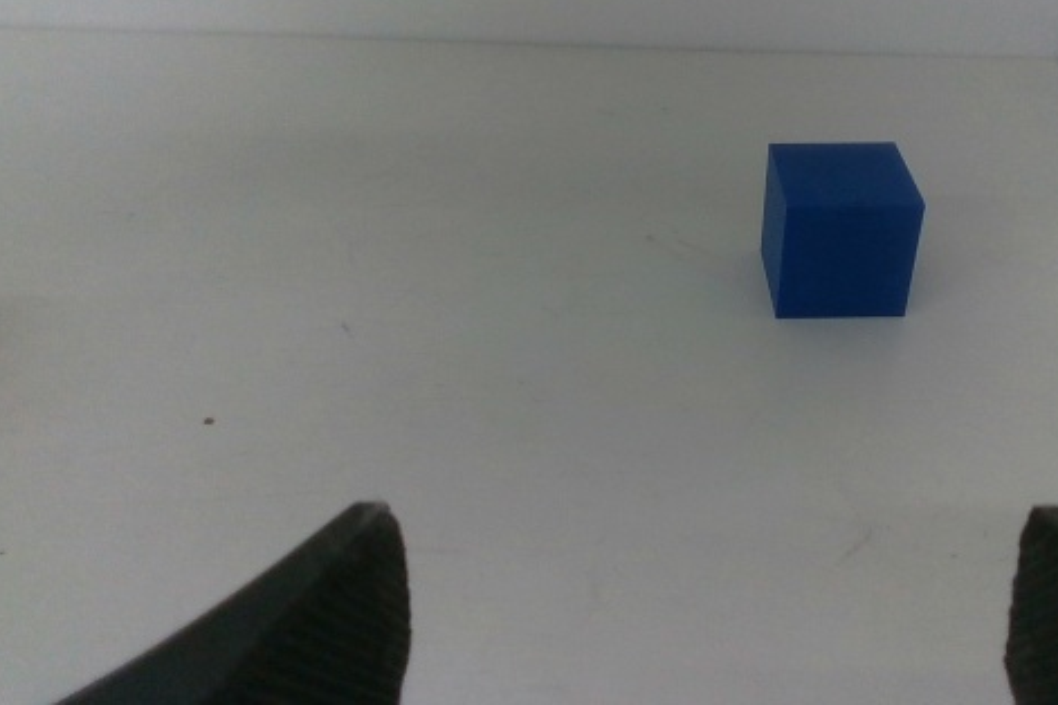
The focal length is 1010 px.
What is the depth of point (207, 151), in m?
0.505
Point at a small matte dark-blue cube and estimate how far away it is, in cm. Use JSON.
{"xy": [843, 196], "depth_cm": 37.4}
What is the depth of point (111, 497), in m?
0.317
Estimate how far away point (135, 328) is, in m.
0.387
